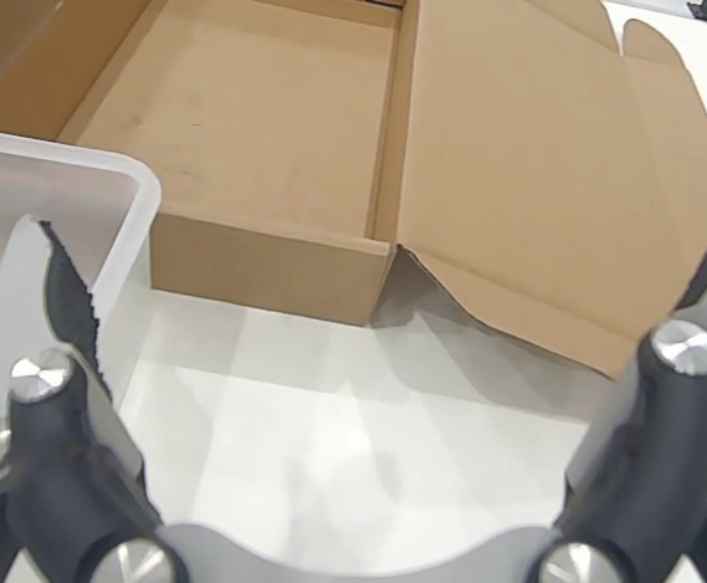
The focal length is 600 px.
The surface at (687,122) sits 45 centimetres from the camera.
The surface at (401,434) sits 29 centimetres from the camera.
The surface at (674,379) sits 8 centimetres from the camera.
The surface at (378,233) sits 32 centimetres from the camera.
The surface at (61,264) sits 10 centimetres from the camera.
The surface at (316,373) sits 30 centimetres from the camera.
